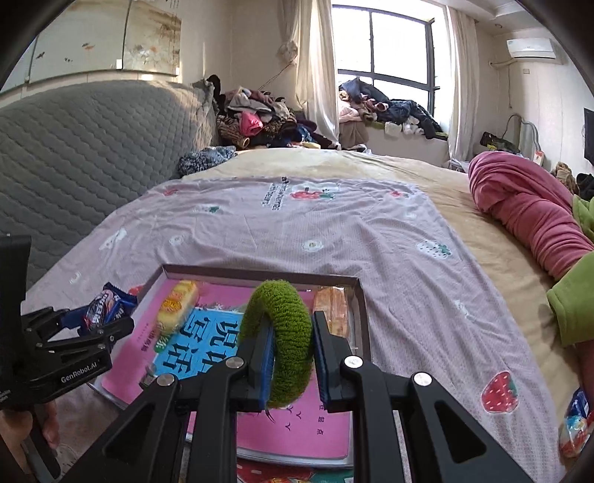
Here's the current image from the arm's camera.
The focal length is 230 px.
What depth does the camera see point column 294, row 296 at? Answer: Maybe 11.3 cm.
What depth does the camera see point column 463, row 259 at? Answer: Maybe 35.6 cm.
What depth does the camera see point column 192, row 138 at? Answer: Maybe 107.4 cm.
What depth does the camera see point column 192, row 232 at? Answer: Maybe 43.6 cm.
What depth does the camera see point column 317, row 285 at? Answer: Maybe 30.4 cm.
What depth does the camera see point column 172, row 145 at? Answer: Maybe 93.0 cm.
